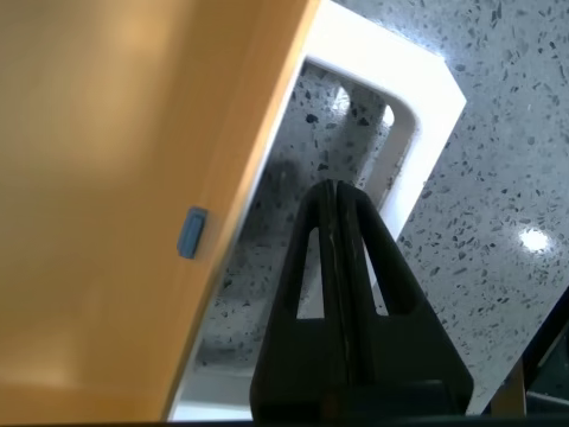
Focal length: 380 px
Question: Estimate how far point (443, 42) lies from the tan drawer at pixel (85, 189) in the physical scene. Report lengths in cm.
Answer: 13.1

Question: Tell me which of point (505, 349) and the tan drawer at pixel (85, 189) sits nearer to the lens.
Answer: tan drawer at pixel (85, 189)

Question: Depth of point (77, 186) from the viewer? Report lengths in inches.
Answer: 5.0

